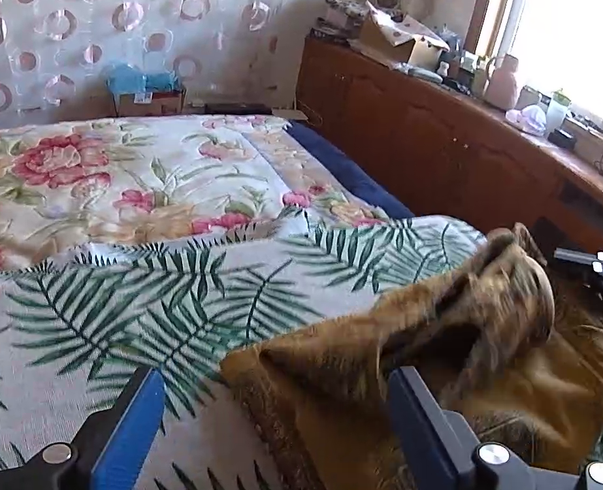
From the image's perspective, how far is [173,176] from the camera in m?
0.925

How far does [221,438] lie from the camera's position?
0.176 m

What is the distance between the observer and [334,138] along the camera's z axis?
188.1 centimetres

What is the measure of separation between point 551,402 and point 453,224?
0.827ft

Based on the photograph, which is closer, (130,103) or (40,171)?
(40,171)

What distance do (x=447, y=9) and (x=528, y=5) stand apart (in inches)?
15.53

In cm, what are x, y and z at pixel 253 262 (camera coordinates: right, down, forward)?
(-3.5, 1.2, 28.8)

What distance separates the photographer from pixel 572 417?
6.88 inches

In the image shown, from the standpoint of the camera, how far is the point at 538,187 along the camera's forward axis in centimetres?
110.6

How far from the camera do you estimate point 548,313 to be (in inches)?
8.49

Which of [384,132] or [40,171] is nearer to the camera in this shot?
[40,171]

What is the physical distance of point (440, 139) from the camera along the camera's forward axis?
138.8cm

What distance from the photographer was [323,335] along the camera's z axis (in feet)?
0.667

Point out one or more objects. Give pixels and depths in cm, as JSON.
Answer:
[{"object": "palm-leaf sheet", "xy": [76, 319], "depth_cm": 21.0}]

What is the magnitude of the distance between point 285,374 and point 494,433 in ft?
0.364

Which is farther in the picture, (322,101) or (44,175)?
(322,101)

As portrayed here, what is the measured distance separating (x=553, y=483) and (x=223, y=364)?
172mm

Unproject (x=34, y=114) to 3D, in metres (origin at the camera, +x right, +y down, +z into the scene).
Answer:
(-1.150, -0.597, 1.418)
